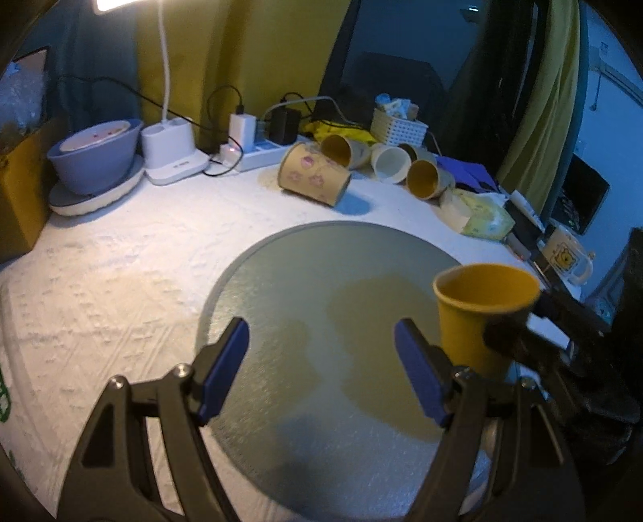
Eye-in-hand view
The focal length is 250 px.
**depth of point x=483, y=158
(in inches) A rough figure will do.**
35 inches

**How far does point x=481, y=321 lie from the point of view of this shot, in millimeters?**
105 millimeters

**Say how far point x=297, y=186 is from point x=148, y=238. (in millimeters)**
196 millimeters

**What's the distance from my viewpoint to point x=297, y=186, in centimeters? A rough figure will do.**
31 centimeters

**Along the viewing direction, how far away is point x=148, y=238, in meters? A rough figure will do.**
0.22 meters

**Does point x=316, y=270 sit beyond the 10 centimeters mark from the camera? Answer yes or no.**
yes

